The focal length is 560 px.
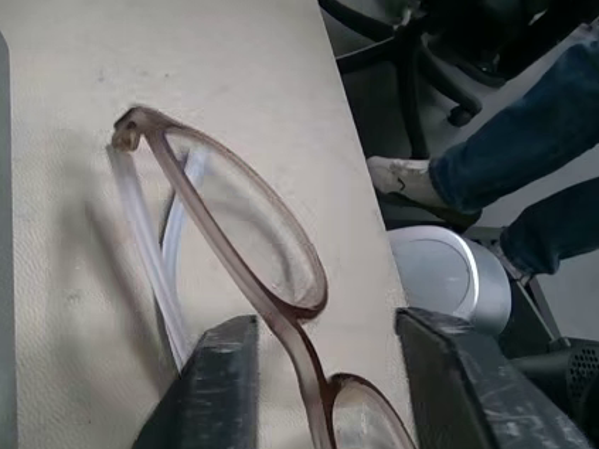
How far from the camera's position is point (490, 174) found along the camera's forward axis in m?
1.03

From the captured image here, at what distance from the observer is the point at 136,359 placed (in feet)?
0.39

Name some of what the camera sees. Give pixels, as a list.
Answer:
- glasses [242,224]

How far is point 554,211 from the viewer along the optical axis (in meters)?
1.05

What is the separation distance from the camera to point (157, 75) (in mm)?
165

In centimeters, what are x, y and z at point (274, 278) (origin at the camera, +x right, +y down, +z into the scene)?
(-0.7, 1.4, 14.7)

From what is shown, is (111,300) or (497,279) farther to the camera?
(497,279)

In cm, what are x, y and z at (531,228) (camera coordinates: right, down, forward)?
(44.3, 1.0, 108.3)

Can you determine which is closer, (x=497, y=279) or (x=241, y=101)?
(x=241, y=101)

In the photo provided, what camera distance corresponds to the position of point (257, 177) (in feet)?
0.53

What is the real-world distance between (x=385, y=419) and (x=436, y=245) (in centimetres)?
25.8

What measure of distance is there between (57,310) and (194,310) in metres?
0.03

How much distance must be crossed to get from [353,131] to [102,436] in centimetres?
12.8

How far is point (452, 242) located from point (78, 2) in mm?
288

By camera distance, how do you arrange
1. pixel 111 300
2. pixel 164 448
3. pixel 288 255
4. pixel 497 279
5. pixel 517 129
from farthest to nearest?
pixel 517 129, pixel 497 279, pixel 288 255, pixel 111 300, pixel 164 448

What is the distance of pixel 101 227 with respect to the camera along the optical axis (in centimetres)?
13.1

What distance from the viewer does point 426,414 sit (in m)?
0.08

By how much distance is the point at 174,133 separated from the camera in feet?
0.49
